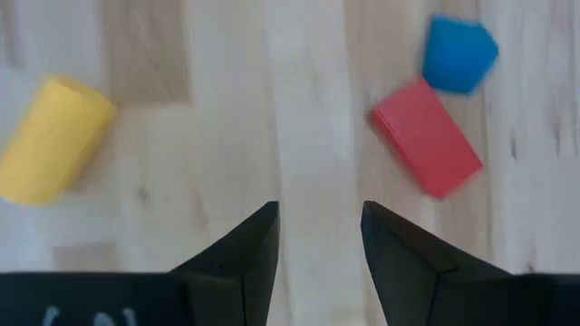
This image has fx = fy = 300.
Edge to edge, how wide is the red block at (411, 118)? Tell me briefly.
=> I'd say 3.1 centimeters.
How wide is the blue block at (462, 52), for grasping purposes? Tell me briefly.
=> Just about 3.3 centimeters.
Tell me how long the red block at (411, 118) is, end to end. Tell me briefly.
=> Probably 5.7 centimeters.
I'd like to know the distance between the red block at (411, 118) and the blue block at (462, 52). Tell me briefly.
=> Roughly 4.1 centimeters.
